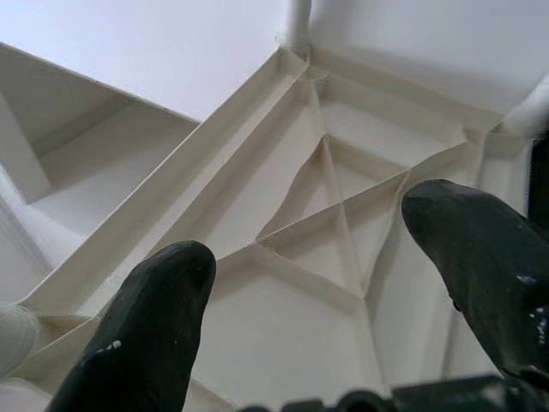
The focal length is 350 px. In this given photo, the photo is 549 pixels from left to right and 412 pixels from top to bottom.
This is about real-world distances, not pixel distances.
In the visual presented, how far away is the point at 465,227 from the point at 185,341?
65mm

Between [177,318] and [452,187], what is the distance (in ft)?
0.240

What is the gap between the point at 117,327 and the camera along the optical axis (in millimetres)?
63

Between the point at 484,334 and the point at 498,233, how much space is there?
0.021 meters

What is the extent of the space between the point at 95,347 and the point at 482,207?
81 millimetres

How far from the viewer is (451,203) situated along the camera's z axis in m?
0.080

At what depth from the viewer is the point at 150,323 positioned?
0.218 feet

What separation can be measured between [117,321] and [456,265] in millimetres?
72

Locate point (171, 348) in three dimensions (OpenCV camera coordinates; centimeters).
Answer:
(-2.1, 3.0, 7.0)

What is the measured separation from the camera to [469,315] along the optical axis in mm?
74

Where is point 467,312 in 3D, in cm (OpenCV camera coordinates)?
(4.2, 2.4, 7.6)

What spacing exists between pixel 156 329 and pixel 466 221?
67mm

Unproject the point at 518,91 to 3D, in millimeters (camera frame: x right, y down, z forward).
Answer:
(250, -113, 355)

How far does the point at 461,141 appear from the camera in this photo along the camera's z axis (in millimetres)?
388

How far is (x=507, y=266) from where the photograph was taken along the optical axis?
2.38 inches

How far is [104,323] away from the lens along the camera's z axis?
0.216ft

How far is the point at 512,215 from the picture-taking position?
71 mm

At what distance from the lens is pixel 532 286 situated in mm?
57
